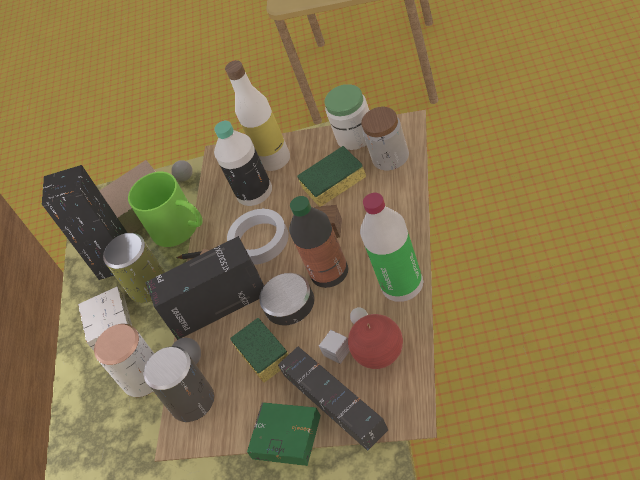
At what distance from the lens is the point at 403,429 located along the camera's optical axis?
1.388 m

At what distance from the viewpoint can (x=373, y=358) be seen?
4.635 ft

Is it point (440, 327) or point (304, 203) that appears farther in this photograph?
point (440, 327)

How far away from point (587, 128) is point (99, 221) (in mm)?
1679

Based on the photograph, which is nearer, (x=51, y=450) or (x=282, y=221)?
(x=51, y=450)

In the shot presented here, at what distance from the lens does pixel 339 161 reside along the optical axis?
170.5 centimetres

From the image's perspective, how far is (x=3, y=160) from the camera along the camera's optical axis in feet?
11.336

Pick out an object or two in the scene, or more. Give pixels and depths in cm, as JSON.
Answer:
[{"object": "box", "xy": [206, 288], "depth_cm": 154.1}, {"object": "bottle", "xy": [317, 244], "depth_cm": 149.8}]

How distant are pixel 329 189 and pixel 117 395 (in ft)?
1.625

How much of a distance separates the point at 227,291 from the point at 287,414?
0.244 metres

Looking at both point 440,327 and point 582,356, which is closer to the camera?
point 582,356

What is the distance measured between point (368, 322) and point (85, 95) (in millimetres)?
2418

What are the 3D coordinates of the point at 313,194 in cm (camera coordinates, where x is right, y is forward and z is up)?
(-1.1, 167.4, 7.9)

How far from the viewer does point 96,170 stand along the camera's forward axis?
328.5cm

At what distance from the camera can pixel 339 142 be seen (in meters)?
1.756

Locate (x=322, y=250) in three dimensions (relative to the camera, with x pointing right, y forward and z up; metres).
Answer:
(0.004, 1.511, -0.016)

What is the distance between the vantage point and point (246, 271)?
1549 mm

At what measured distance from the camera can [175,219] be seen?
1.692m
